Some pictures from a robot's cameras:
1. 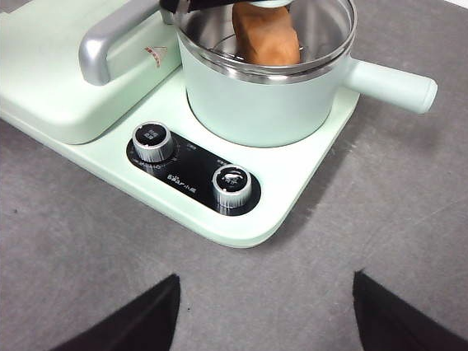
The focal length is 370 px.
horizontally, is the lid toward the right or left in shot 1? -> Left.
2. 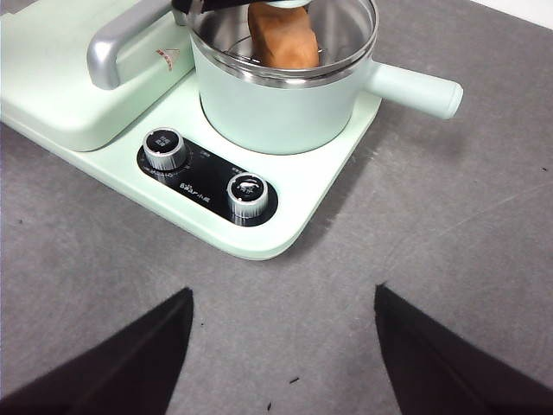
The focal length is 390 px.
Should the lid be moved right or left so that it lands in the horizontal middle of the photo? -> Right.
